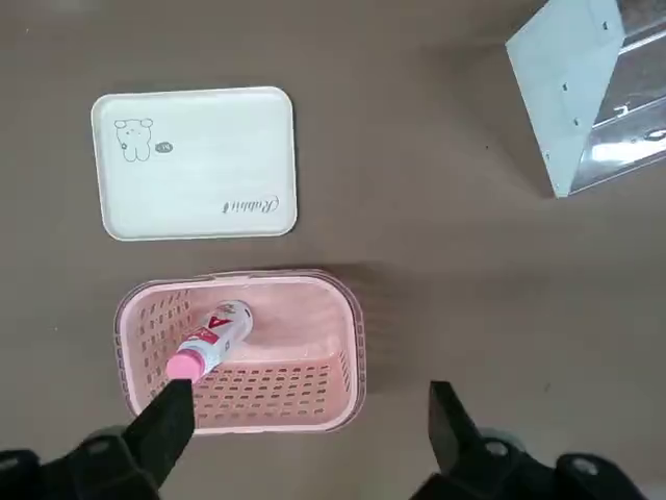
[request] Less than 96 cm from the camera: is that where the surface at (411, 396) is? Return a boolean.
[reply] true
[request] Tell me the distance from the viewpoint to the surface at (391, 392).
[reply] 65.9 cm
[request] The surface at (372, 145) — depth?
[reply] 60.6 cm
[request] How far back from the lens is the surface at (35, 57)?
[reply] 60.7 cm
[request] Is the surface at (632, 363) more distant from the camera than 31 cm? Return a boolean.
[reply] true
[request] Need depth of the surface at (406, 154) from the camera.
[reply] 60.6 cm
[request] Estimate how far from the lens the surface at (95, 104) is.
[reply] 61.2 cm
